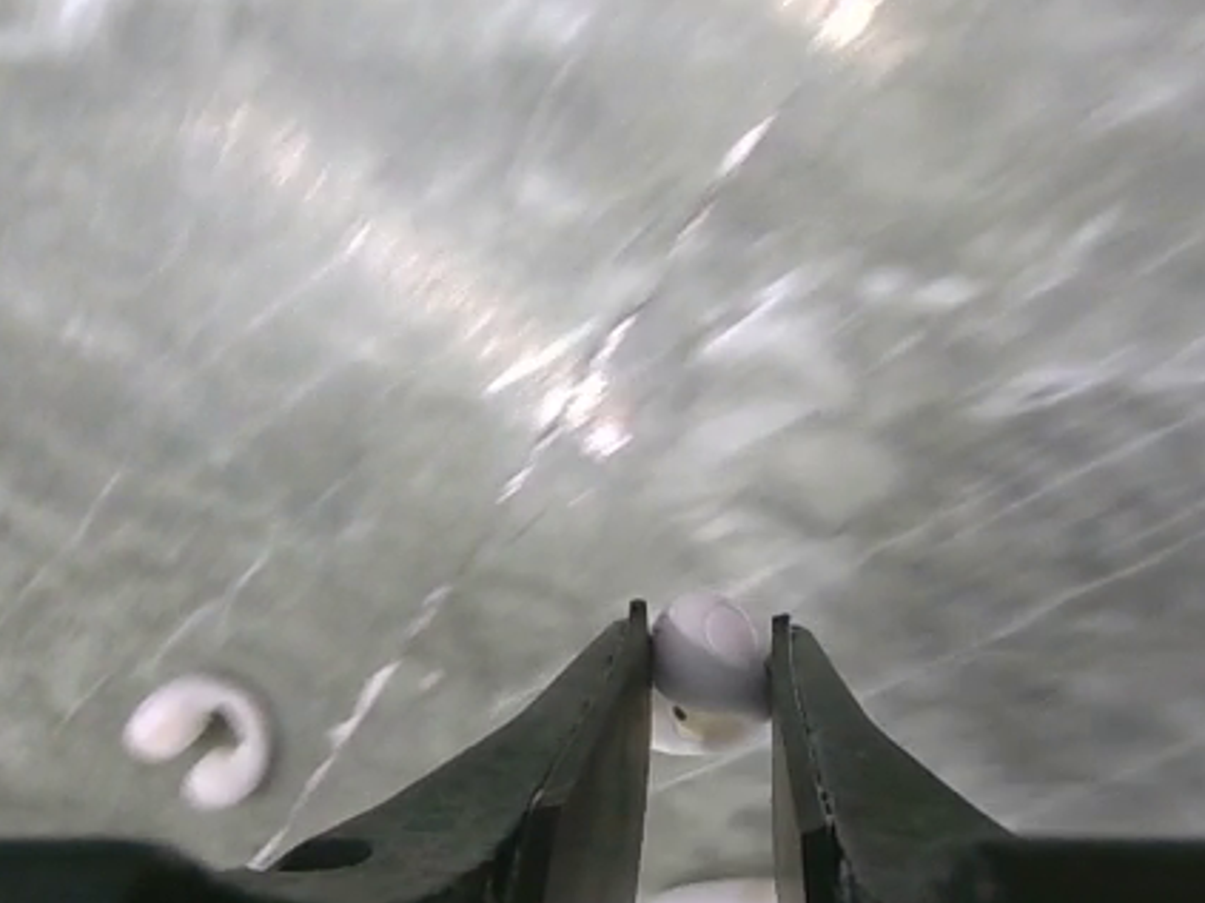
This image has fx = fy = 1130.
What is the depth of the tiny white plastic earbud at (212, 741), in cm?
22.8
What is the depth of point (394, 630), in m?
0.221
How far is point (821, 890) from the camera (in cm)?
7.3
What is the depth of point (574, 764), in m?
0.098
